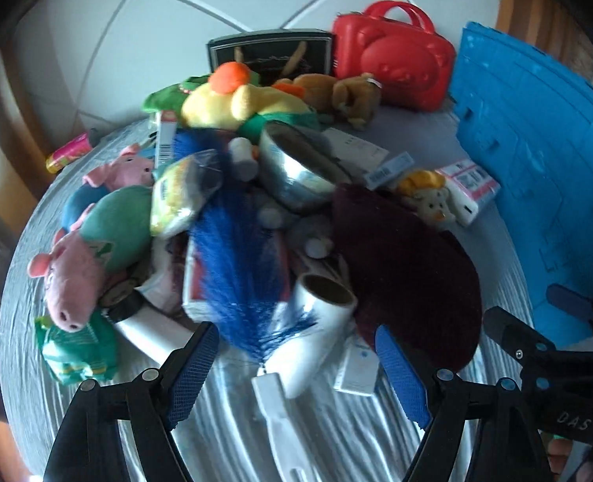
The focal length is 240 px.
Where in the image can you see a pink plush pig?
(78, 274)

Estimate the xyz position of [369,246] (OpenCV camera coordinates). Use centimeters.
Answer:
(5.7, 0.4, 18.3)

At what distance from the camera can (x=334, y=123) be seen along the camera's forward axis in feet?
1.45

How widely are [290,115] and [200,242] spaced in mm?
183

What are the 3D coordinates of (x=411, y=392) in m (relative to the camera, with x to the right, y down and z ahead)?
(0.041, 0.053, 0.067)

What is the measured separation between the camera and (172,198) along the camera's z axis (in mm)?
176

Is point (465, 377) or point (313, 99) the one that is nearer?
point (465, 377)

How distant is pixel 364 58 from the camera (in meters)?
0.41

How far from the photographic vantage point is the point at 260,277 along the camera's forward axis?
0.17m

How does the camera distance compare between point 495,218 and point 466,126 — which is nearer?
point 495,218

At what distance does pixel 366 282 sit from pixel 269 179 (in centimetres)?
12.5

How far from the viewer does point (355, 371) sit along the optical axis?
18.1 cm

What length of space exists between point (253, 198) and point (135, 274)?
0.514 ft

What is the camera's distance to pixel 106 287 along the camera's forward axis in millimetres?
195

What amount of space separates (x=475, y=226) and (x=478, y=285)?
0.457 feet

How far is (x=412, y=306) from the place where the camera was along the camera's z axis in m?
0.17

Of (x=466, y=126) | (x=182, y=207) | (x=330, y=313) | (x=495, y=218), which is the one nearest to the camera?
(x=330, y=313)

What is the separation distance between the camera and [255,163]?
221mm
